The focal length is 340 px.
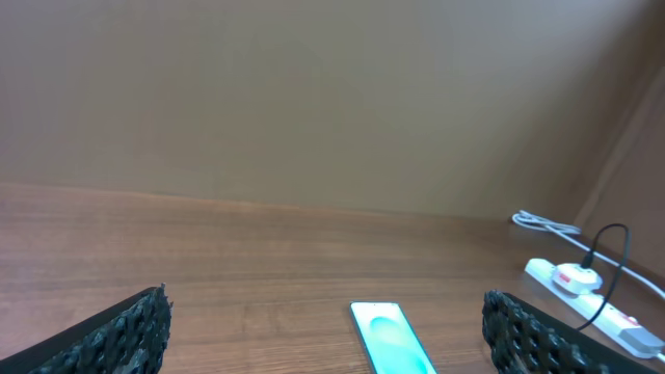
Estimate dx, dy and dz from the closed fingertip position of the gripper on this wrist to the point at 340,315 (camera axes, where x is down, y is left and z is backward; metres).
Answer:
(0.122, -0.010, -0.317)

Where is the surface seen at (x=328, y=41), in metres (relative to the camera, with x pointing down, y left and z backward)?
(-0.251, 0.008, -0.574)

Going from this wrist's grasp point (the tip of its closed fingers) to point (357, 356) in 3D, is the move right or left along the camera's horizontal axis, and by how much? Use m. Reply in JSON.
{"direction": "right", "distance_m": 0.027}

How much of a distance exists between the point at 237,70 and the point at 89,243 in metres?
0.331

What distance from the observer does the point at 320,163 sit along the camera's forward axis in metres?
0.665

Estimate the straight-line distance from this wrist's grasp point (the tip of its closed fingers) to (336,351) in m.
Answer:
0.299

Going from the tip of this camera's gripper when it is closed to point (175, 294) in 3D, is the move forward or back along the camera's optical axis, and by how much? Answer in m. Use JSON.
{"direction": "forward", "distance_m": 0.287}

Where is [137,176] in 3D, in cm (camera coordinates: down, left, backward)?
(-2.0, 33.4, -57.2)

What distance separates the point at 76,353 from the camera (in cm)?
6.2

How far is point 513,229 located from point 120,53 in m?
0.903

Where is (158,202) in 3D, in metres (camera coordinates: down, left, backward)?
(0.024, 0.297, -0.570)

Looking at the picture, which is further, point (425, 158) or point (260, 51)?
point (425, 158)

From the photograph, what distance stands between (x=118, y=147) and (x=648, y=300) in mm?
1006

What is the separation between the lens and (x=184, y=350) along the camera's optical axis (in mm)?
318

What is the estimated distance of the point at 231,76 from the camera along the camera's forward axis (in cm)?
55.1

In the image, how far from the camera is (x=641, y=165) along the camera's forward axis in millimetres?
832

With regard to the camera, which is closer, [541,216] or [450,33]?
[450,33]

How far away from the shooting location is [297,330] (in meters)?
0.374

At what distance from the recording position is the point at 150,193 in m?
0.588

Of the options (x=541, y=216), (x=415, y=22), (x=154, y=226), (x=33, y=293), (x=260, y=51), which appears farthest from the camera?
(x=541, y=216)

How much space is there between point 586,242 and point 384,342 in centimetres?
78.9

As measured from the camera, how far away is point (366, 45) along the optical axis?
595 mm

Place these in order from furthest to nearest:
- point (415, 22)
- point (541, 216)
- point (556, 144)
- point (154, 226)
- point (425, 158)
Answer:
point (541, 216) → point (556, 144) → point (425, 158) → point (415, 22) → point (154, 226)

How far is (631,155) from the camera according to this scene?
85.6 cm

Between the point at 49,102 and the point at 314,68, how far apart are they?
0.406m

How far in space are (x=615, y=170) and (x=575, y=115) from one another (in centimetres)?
21.7

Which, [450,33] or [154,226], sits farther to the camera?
[450,33]
